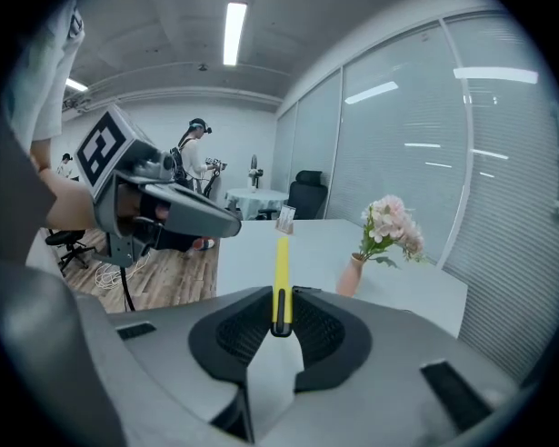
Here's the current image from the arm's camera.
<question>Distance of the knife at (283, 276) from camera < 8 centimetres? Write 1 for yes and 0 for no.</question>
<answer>0</answer>
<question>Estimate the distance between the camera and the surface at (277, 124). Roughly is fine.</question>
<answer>291 centimetres</answer>
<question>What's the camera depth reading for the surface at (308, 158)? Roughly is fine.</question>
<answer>175 centimetres</answer>
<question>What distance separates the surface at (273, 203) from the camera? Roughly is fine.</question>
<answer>176 centimetres</answer>
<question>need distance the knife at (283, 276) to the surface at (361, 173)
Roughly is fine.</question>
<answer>120 centimetres</answer>
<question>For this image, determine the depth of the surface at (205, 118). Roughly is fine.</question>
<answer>253 centimetres</answer>
